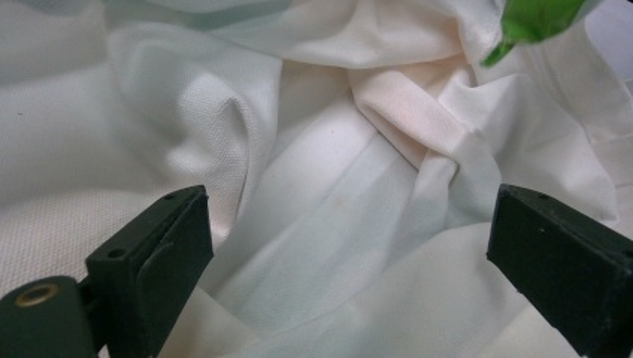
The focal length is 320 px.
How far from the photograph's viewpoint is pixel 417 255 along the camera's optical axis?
0.401 feet

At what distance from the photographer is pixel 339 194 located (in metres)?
0.174

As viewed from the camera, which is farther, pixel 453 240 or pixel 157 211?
pixel 453 240

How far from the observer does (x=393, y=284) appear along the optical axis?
0.393 ft

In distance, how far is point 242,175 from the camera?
117 millimetres

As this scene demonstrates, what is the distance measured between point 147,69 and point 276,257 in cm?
9.4

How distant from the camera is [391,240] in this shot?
0.539 ft

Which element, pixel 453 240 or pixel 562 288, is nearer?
pixel 562 288

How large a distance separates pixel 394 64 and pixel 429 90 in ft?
0.113

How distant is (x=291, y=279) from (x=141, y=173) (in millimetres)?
77

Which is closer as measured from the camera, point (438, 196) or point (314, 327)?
point (314, 327)

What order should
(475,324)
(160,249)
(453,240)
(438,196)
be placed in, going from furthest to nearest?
(438,196), (453,240), (475,324), (160,249)

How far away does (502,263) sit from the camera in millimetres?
87

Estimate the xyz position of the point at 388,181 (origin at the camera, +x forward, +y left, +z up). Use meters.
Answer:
(0.184, -0.042, -0.002)

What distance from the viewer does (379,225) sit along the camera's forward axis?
168mm

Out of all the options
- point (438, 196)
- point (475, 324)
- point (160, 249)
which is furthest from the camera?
point (438, 196)

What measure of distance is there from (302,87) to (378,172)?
7.3 centimetres

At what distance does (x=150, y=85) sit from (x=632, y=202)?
0.684 ft

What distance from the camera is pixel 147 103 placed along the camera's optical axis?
0.115 m

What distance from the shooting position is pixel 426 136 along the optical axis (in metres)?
0.171

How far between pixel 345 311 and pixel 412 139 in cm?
10.6

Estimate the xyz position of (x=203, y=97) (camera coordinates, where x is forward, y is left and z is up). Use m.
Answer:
(0.108, 0.037, 0.027)

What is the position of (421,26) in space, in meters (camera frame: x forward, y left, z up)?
(0.200, -0.066, 0.095)
